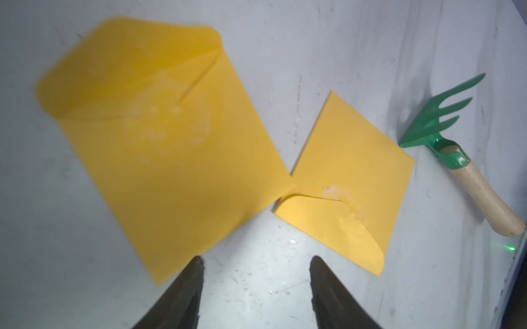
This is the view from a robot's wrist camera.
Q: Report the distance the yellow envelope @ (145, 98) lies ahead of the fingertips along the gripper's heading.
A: about 61 millimetres
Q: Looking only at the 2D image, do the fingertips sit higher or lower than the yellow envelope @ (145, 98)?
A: lower
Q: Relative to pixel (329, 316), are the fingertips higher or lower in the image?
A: higher
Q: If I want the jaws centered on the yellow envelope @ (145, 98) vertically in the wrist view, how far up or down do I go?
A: up: 68 millimetres
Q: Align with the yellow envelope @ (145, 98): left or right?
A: left
